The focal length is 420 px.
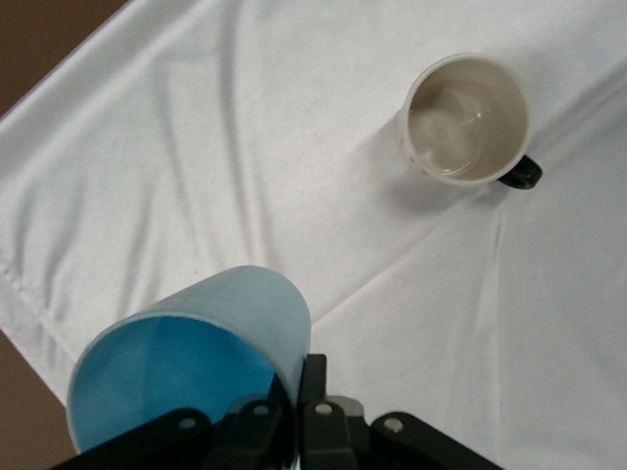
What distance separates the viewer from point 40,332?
0.438 meters

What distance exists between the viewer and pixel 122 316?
1.406 feet

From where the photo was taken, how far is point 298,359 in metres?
0.152

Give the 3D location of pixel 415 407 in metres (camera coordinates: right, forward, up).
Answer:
(0.101, 0.415, -0.171)

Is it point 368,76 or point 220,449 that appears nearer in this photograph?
point 220,449

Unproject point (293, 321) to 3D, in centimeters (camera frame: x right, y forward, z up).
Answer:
(-0.8, 17.1, -3.5)

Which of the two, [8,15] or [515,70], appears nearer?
[515,70]

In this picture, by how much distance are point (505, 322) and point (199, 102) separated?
1.173 feet

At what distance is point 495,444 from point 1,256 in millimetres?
528

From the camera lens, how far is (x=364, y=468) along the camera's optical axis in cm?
10.8

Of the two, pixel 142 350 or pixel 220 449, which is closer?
pixel 220 449

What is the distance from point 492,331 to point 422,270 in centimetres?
9.0

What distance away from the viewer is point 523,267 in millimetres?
390

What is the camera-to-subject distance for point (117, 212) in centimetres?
41.6

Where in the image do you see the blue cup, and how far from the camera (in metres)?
(195, 357), 0.199 metres

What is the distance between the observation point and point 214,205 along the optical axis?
40.7cm

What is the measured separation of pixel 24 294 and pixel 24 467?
0.619ft

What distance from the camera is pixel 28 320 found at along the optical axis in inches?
17.22
